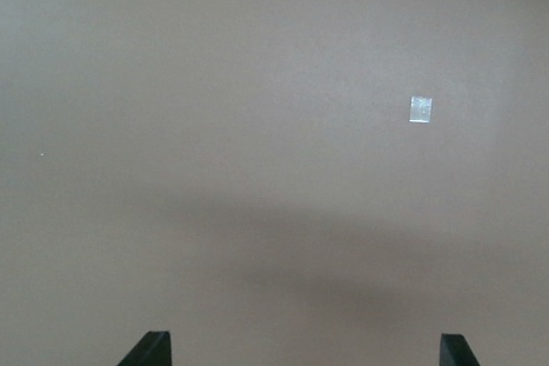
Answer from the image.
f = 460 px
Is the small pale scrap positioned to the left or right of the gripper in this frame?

Right.

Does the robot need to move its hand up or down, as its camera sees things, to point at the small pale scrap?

Up.

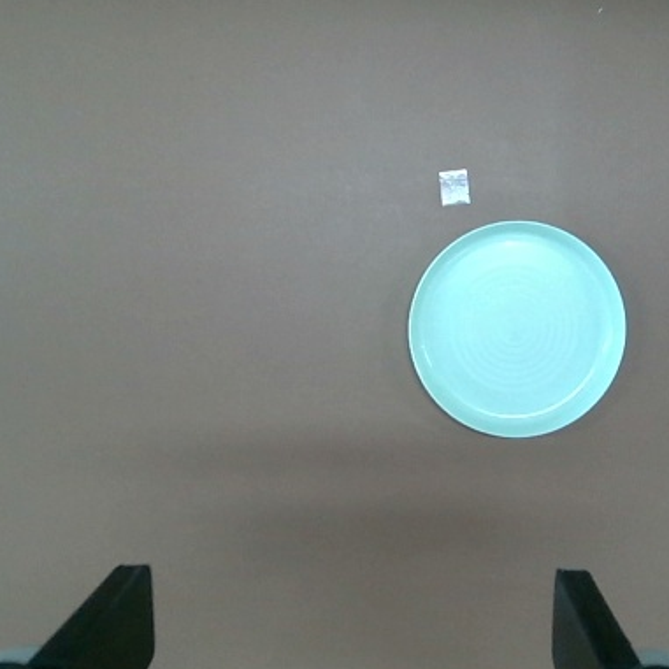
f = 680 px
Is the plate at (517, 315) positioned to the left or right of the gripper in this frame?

Right.

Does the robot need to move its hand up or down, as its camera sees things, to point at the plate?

Up.

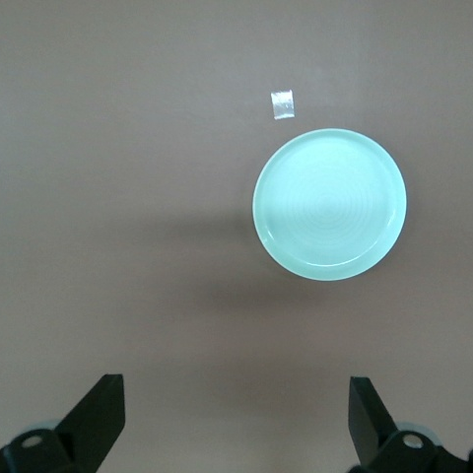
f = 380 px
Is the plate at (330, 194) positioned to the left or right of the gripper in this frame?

Right.

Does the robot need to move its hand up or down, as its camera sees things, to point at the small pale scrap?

Up.

